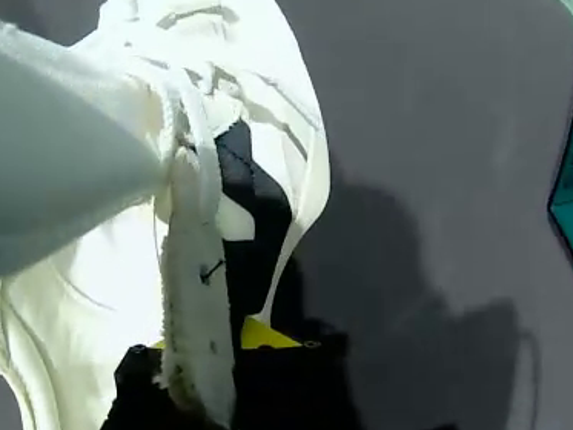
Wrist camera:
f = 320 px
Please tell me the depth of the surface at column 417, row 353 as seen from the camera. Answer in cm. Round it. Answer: approximately 22 cm
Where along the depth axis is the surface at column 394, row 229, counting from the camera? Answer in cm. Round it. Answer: approximately 22 cm
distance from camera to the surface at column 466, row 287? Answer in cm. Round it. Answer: approximately 22 cm
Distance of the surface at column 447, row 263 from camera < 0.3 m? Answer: yes
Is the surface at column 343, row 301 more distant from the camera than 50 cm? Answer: no
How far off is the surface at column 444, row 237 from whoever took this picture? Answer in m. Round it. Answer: approximately 0.23 m
